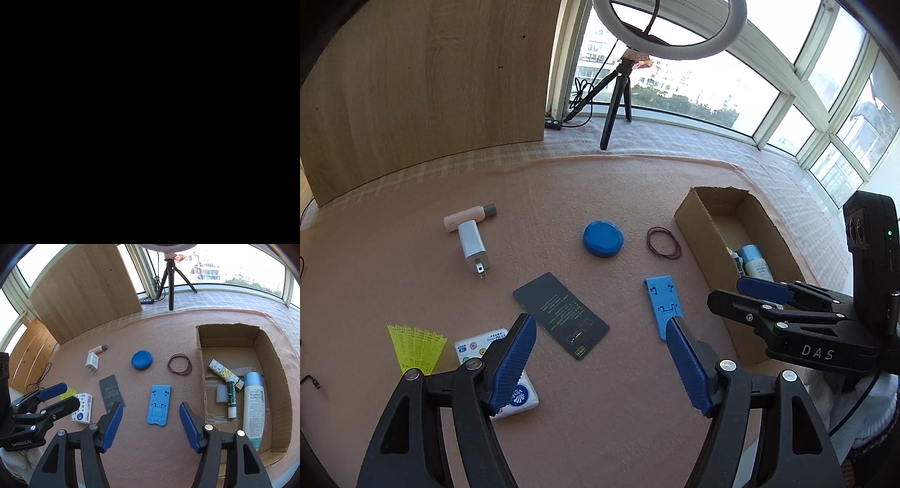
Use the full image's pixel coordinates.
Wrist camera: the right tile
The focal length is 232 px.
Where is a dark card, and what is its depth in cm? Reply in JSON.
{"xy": [560, 313], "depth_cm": 23.1}
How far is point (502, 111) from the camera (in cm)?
31.3
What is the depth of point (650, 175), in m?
0.40
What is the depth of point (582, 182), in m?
0.35
